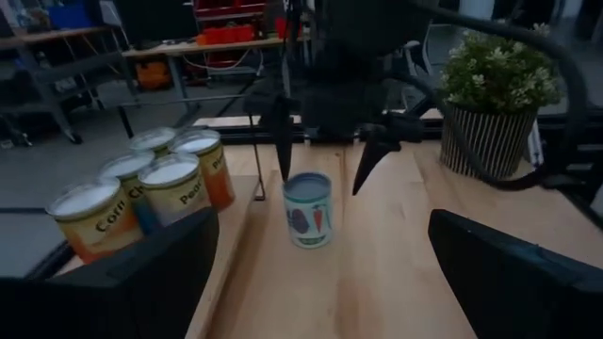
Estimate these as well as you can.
In camera coordinates, the orange can seen at (198, 141) has a depth of 39.4 centimetres.
The orange can seen at (198, 141) and the corn can seen at (90, 210) sit about 14.4 centimetres from each other.
The breadth of the blue-grey lid is about 6.3 centimetres.
